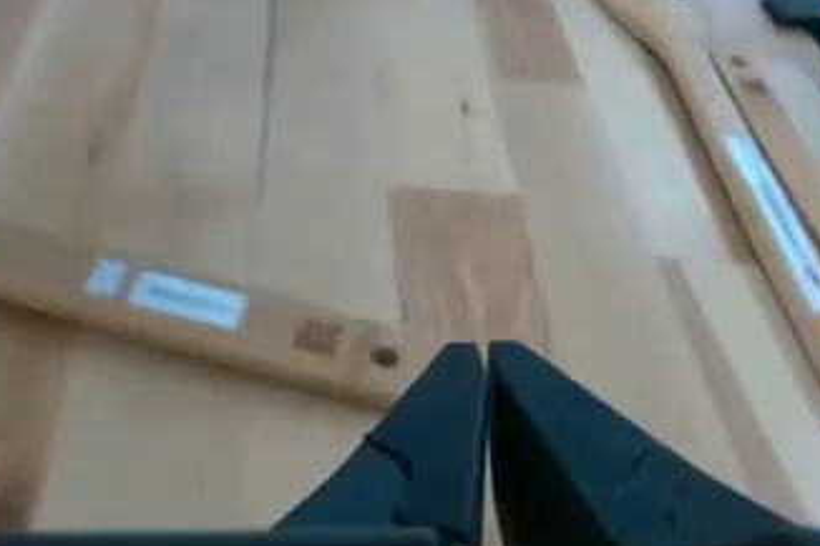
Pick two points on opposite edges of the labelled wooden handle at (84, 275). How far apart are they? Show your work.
True span ~ 2.1 cm
Edge pixels: (71, 322), (92, 249)
Span in pixels = sqrt((92 - 71)**2 + (322 - 249)**2) = 76 px
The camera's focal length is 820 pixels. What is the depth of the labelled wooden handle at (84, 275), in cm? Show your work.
Distance = focal length * true span / span in pixels = 820 * 2.1 / 76 = 22.7 cm
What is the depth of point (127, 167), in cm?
26.1
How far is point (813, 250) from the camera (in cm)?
28.4
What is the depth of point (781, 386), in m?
0.24
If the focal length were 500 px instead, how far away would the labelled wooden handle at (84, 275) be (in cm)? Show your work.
Distance = focal length * true span / span in pixels = 500 * 2.1 / 76 = 13.8 cm
